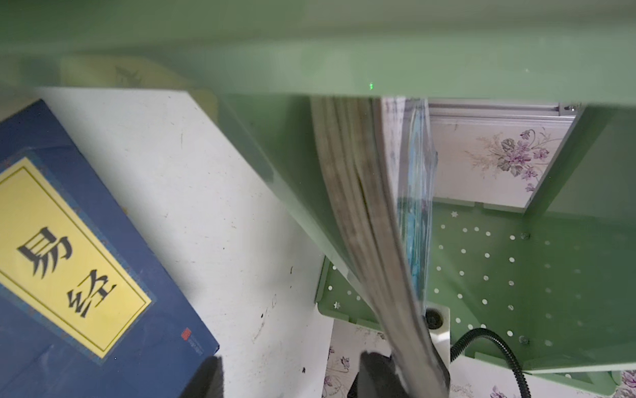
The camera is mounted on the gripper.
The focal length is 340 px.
Q1. Give an estimate of the distance between the navy book located at (14, 271) and the surface at (81, 319).
A1. 3.7 cm.

Q2. Tell me if the surface at (355, 337) is nearer to the camera than 100 cm. True or false?
A2. True.

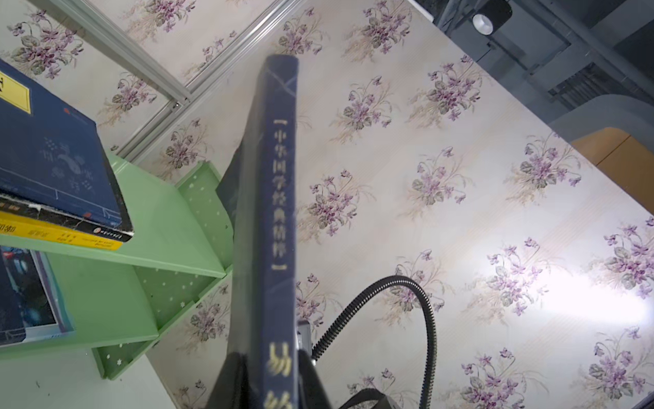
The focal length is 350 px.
Q3. Give an estimate of the distance between the surface at (648, 107) and the magazine located at (41, 288).
A3. 269.7 cm.

Q4. Tell me if the surface at (173, 189) is nearer to the camera than 30 cm. True or false?
A4. False.

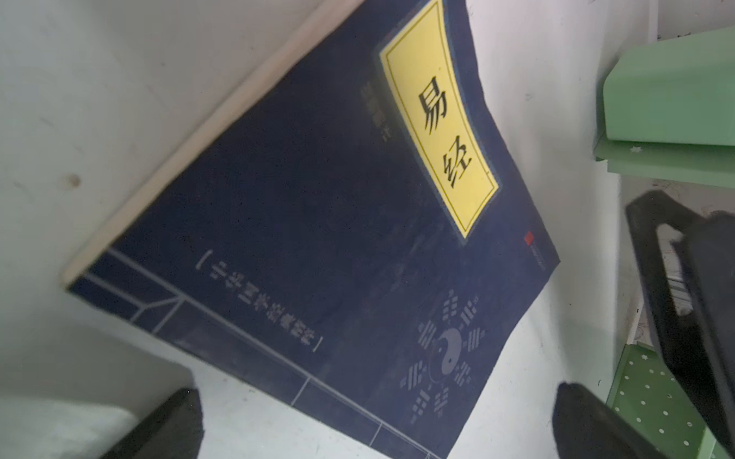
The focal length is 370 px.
Q5. Give an estimate of the distance between the small green cup located at (690, 84) and the surface at (293, 327).
A5. 30.6 cm.

Q6. Tell me if the surface at (575, 128) is nearer to the camera than 10 cm. True or false?
A6. False.

